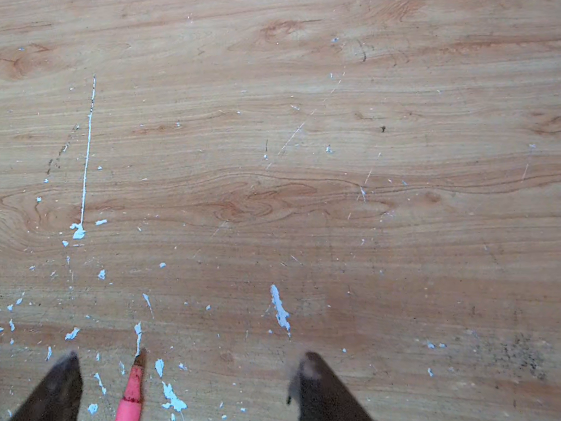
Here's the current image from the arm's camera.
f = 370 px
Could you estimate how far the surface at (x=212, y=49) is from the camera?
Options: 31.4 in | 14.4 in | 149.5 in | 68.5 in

14.4 in

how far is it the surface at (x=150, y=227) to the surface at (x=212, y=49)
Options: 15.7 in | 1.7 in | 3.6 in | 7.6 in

7.6 in

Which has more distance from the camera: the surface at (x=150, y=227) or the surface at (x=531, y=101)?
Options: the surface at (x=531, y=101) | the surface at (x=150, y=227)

the surface at (x=531, y=101)

